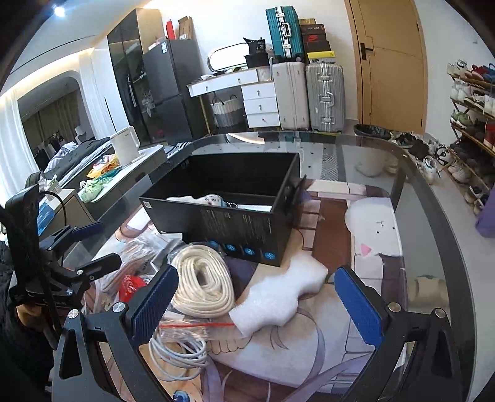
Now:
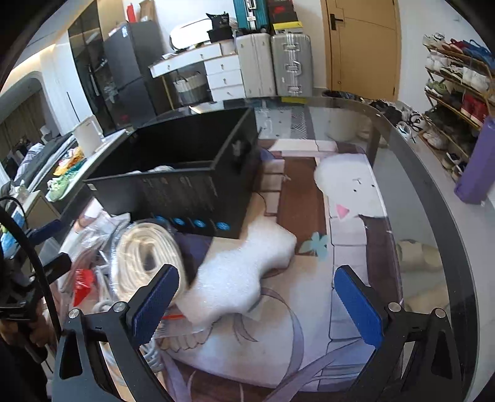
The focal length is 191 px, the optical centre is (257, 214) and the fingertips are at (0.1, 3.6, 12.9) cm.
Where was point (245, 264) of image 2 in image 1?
[286, 287]
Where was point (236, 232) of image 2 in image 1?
[279, 261]
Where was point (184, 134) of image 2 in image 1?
[235, 169]
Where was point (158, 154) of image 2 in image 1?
[207, 182]
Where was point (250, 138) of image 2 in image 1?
[295, 182]
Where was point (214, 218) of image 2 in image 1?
[263, 249]
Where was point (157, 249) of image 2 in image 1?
[210, 268]
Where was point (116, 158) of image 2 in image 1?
[167, 181]
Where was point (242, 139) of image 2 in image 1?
[290, 183]
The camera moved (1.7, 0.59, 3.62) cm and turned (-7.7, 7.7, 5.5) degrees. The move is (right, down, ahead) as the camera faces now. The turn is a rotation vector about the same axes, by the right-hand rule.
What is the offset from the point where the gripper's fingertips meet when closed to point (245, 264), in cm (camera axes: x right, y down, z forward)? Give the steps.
Match in image 1: (286, 287)
Lens distortion: too large to triangulate
Estimated depth: about 11.8 cm
Right of the camera = (x - centre x) * depth / focal length = (245 - 257) * 11.8 / 191 = -0.7 cm
Down from the camera = (y - centre y) * depth / focal length = (264 - 214) * 11.8 / 191 = 3.1 cm
Offset = (right, down, depth) - fingertips = (-0.7, 3.1, 11.8) - (0.1, 3.6, 12.9) = (-0.8, -0.5, -1.1) cm
Would closing now pinch that exact spot? yes
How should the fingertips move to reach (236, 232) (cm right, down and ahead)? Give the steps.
Match in image 1: (279, 261)
Lens distortion: small
With the camera's turn undone = (279, 261) rotated by (7.7, -7.7, -5.5) degrees = (256, 233)
Shift in x = 256 - 236 = 20 px
Pixels from centre = 256 - 257 = -1 px
Depth = (focal length * move right - pixels from centre * move ahead) / shift = (191 * 1.7 - (-1) * 3.62) / 20 = (324.7 - (-3.62)) / 20 = 328.32 / 20 = 16.4 cm
Right of the camera = (x - centre x) * depth / focal length = (236 - 257) * 16.4 / 191 = -1.8 cm
Down from the camera = (y - centre y) * depth / focal length = (232 - 214) * 16.4 / 191 = 1.5 cm
Offset = (right, down, depth) - fingertips = (-1.8, 1.5, 16.4) - (0.1, 3.6, 12.9) = (-1.9, -2.1, 3.5) cm
Would closing now pinch that exact spot? no
